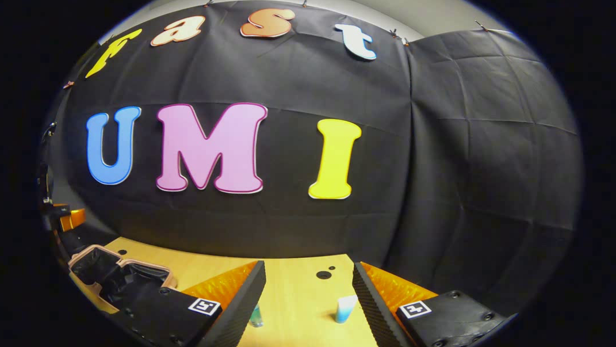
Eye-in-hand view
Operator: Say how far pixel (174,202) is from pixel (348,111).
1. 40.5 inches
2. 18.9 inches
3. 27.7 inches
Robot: 3
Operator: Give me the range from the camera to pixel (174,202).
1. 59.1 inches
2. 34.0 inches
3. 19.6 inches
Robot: 3
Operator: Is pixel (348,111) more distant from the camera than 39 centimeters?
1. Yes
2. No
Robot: 1
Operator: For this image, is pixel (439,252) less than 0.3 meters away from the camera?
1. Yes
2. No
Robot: 2
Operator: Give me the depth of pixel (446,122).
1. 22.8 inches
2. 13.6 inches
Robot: 1
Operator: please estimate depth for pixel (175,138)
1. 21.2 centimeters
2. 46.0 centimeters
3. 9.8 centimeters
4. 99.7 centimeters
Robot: 2
